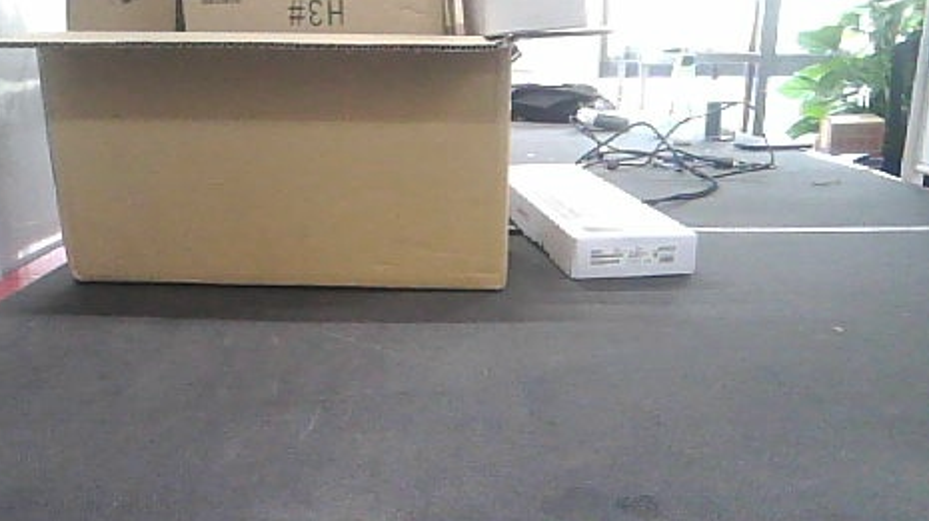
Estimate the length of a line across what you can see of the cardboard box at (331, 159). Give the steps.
Real span ≈ 44.2 cm
Endpoints: (52, 154), (506, 163)
Span in the image = √((506 − 52)² + (163 − 154)²) = 454 px
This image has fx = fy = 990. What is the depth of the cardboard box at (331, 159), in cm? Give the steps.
Distance = focal length × real span ÷ span in the image = 990 × 44.2 ÷ 454 = 96.4 cm
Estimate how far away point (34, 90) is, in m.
1.231
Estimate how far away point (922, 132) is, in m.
1.782
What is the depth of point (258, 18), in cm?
95.7
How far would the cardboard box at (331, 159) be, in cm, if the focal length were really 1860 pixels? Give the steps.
Distance = focal length × real span ÷ span in the image = 1860 × 44.2 ÷ 454 = 181.1 cm
